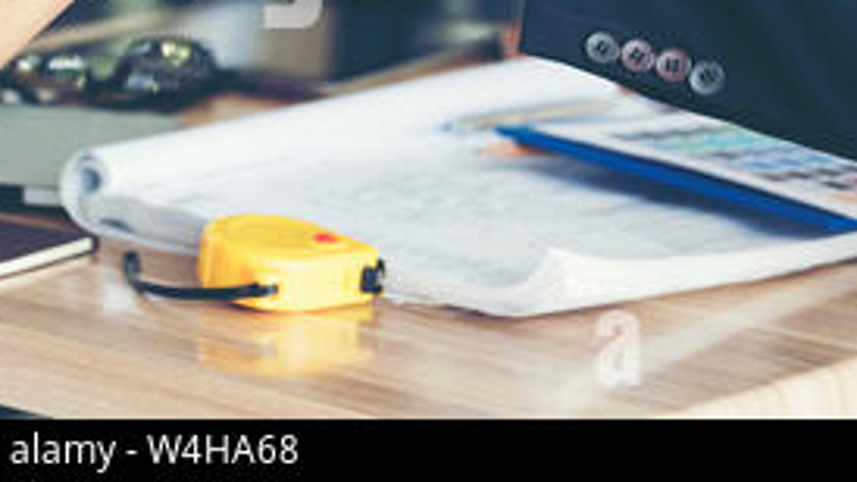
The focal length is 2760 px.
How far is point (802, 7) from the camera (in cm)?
118.1
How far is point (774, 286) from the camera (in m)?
1.143
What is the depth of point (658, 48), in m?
1.203
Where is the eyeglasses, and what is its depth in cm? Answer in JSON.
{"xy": [117, 76], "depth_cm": 144.8}
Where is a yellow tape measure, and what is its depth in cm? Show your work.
Pixel: (276, 267)
Opposite edges: (126, 264), (383, 267)
Apparent span = √((383 − 126)² + (267 − 264)²) = 257 px
Physical span ≈ 10.2 cm
Depth = focal length × physical span ÷ apparent span = 2760 × 10.2 ÷ 257 = 109.5 cm
